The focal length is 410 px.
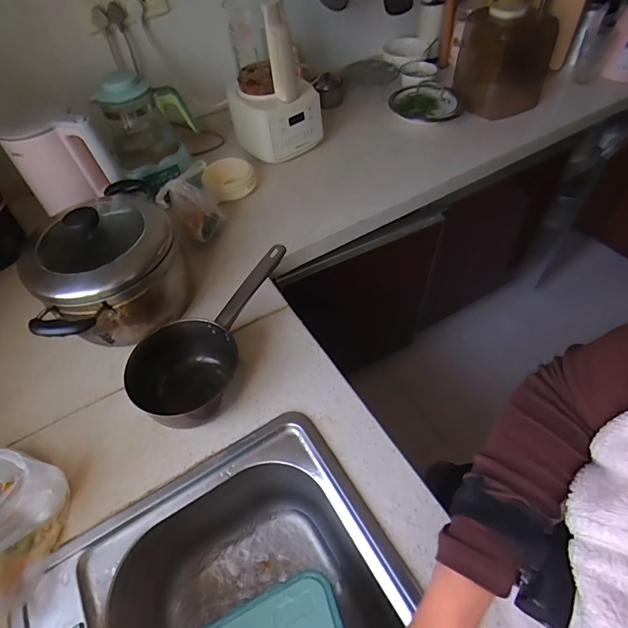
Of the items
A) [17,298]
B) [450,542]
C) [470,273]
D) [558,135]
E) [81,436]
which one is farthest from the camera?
[470,273]

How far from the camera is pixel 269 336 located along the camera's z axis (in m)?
0.72

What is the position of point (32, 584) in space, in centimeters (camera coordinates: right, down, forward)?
(-34.8, 33.4, 50.5)

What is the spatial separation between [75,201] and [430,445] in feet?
4.23

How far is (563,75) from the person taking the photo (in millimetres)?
1176

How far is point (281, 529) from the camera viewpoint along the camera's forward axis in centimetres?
69.5

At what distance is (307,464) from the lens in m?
0.58

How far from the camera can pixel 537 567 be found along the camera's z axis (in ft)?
0.98

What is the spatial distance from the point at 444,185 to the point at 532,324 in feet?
3.05

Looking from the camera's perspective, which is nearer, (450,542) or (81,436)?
(450,542)

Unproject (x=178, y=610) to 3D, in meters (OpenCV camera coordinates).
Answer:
(-0.208, 0.456, 0.628)

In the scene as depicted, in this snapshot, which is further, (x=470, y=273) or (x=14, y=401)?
(x=470, y=273)

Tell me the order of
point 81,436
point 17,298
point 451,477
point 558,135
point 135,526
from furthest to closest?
point 451,477 > point 558,135 > point 17,298 > point 81,436 > point 135,526

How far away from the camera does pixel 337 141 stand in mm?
1090

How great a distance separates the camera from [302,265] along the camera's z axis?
88.5 centimetres

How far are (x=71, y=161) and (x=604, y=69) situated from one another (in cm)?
133.8

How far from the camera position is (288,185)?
3.102 feet

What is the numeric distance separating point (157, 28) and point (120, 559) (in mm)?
1088

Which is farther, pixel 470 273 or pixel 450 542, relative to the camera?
pixel 470 273

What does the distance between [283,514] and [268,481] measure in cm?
8.4

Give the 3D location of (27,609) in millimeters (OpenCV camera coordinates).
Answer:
(-347, 357, 494)

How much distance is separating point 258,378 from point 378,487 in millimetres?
249

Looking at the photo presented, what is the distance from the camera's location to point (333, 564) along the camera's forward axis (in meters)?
0.65
